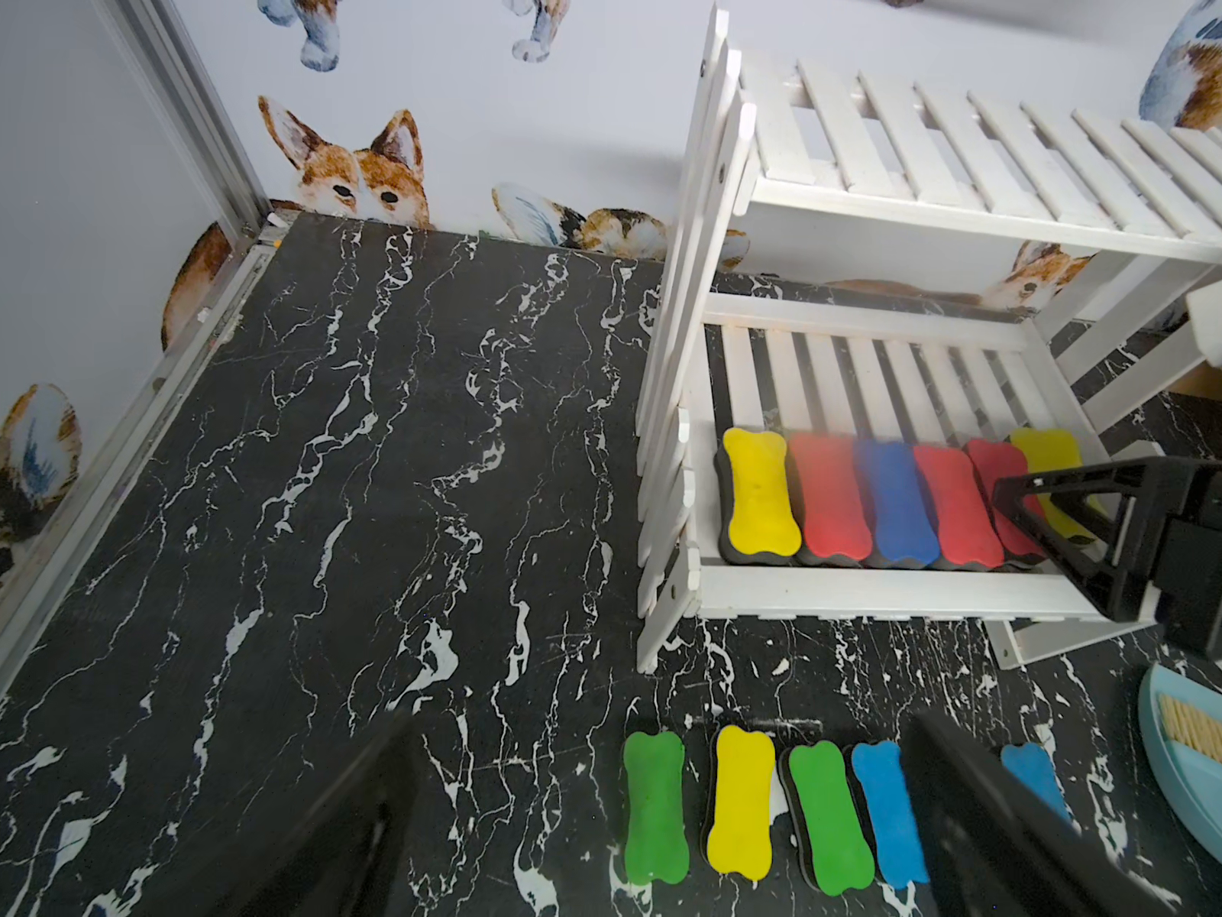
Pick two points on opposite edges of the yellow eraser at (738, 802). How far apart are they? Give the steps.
True size ≈ 3.4 cm
Edges: (714, 802), (769, 804)
Apparent size = √((769 - 714)² + (804 - 802)²) = 55 px
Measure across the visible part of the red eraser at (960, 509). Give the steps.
True size ≈ 6.7 cm
Edges: (943, 447), (975, 564)
Apparent size = √((975 - 943)² + (564 - 447)²) = 121 px
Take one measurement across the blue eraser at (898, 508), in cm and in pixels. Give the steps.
True size ≈ 6.9 cm
Edges: (885, 442), (911, 566)
Apparent size = √((911 - 885)² + (566 - 442)²) = 127 px
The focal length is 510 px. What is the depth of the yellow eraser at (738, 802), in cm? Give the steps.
Distance from the camera = focal length × true size / apparent size = 510 × 3.4 / 55 = 31.5 cm
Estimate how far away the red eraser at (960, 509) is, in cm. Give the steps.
Distance from the camera = focal length × true size / apparent size = 510 × 6.7 / 121 = 28.2 cm
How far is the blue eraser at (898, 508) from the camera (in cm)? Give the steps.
Distance from the camera = focal length × true size / apparent size = 510 × 6.9 / 127 = 27.7 cm
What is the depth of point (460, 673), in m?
0.340
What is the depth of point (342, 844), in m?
0.065
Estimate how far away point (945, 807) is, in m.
0.068
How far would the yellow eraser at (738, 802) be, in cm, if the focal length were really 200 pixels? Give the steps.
Distance from the camera = focal length × true size / apparent size = 200 × 3.4 / 55 = 12.4 cm
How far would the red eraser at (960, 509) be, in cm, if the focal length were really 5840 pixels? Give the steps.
Distance from the camera = focal length × true size / apparent size = 5840 × 6.7 / 121 = 323.4 cm
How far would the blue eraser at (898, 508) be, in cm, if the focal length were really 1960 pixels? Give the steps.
Distance from the camera = focal length × true size / apparent size = 1960 × 6.9 / 127 = 106.5 cm
